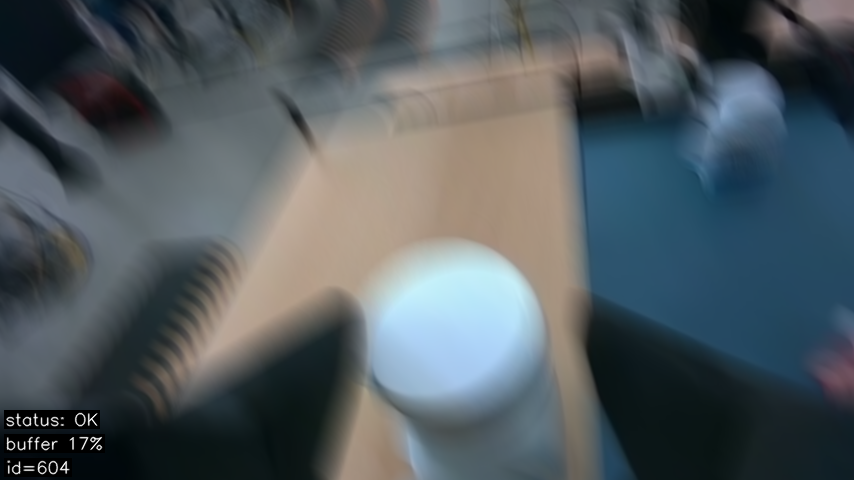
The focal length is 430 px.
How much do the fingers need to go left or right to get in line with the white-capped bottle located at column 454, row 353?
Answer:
It comes to 0.5 centimeters left.
